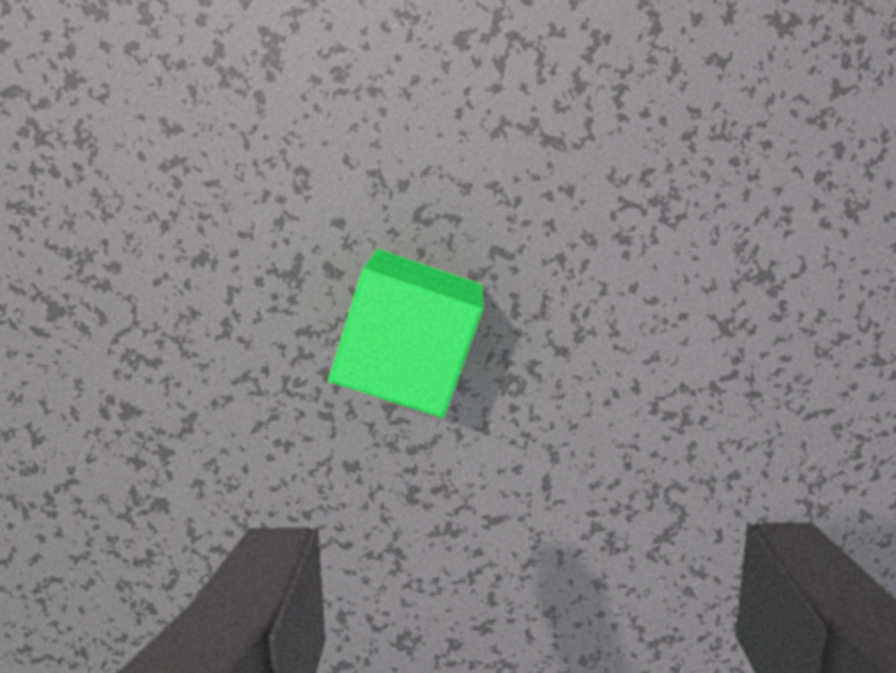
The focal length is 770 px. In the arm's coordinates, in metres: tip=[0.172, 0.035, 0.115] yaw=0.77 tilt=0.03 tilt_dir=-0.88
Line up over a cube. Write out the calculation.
Cube: pixel (408, 333)
Spot straight below the gripper: (501, 328)
Gap right in the image ≈ -0.028 m
Gap up in the image ≈ 0.009 m
Image right, in the arm's axes = (cos(yaw), sin(yaw)) = (cos(0.77), sin(0.77)) = (0.718, 0.696)
Image up, in the arm's axes = (-sin(yaw), cos(yaw)) = (-0.696, 0.718)
Move = gap right × image right + gap up × image up = -0.028 × (0.718, 0.696) + 0.009 × (-0.696, 0.718) = (-0.026, -0.013) m
Goal = tip + move = (0.172, 0.035) + (-0.026, -0.013) = (0.146, 0.022) m
Distance to move = √((-0.026)² + (-0.013)²) = 0.029 m
Already lined up (within 0.02 m)? 0.029 ≥ 0.02, so no
